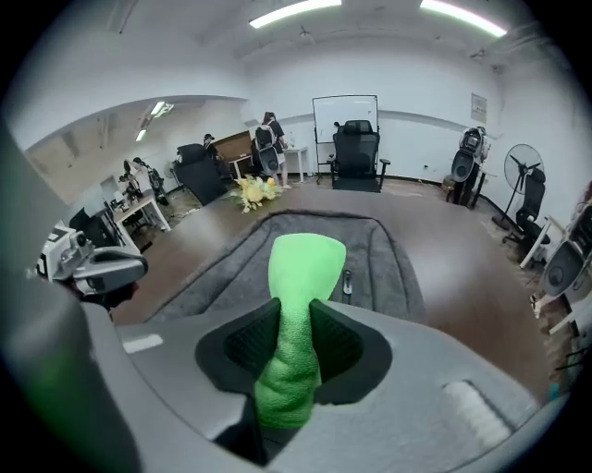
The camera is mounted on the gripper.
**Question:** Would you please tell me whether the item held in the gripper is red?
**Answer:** No, the item held in the gripper is green.

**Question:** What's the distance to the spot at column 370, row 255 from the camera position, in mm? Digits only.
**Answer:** 206

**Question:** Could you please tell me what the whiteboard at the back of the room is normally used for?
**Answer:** Writing and drawing on

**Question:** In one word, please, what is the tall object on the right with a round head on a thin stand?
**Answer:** Fan

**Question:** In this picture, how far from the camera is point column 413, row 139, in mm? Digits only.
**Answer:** 1974

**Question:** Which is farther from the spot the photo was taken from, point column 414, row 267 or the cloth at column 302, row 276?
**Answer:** point column 414, row 267

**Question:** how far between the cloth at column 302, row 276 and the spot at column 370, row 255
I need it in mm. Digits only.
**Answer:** 151

